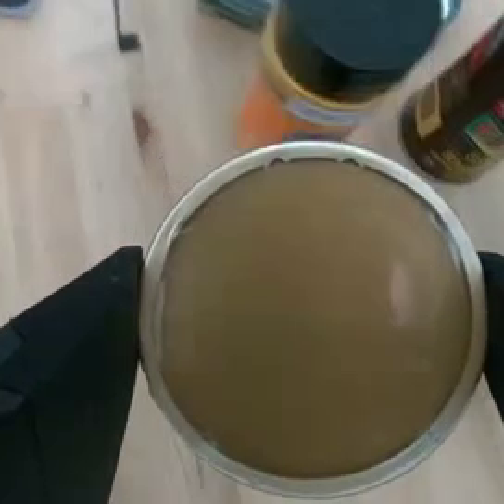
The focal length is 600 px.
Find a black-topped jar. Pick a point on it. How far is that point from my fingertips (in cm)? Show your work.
Where the fingertips would meet: pixel (314, 278), depth ≈ 10.9 cm
Black-topped jar: pixel (352, 25), depth ≈ 16.1 cm
Forward = object depth − fingertip depth = 16.1 − 10.9 = 5.2 cm
Right of the fingertips ≈ 1.6 cm
Down from the fingertips ≈ -5.9 cm
Total distance = √(forward² + right² + down²) = √(5.2² + 1.6² + (-5.9)²) = 8.0 cm
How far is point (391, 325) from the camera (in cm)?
10.0
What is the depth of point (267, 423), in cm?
10.0
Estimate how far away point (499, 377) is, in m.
0.09
